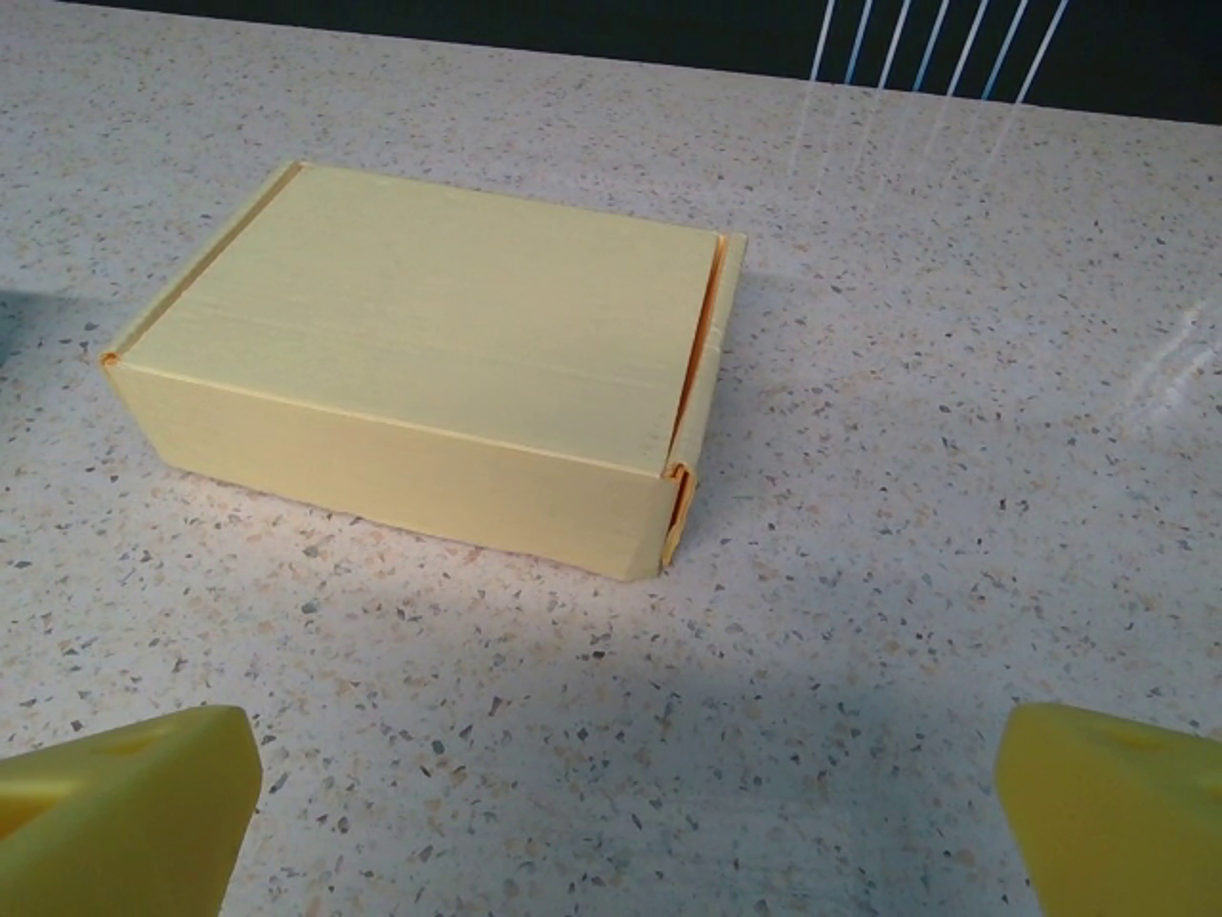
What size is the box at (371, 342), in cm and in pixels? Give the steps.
True size ≈ 15.0 cm
Edge pixels: (157, 298), (707, 412)
Size in pixels = √((707 − 157)² + (412 − 298)²) = 562 px
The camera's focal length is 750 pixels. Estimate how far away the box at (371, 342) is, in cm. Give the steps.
Depth = focal length × true size ÷ size in pixels = 750 × 15.0 ÷ 562 = 20.0 cm
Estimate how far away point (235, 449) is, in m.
0.197
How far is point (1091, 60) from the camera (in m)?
0.379
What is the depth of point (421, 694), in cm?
17.8
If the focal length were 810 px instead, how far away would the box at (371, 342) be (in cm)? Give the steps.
Depth = focal length × true size ÷ size in pixels = 810 × 15.0 ÷ 562 = 21.6 cm
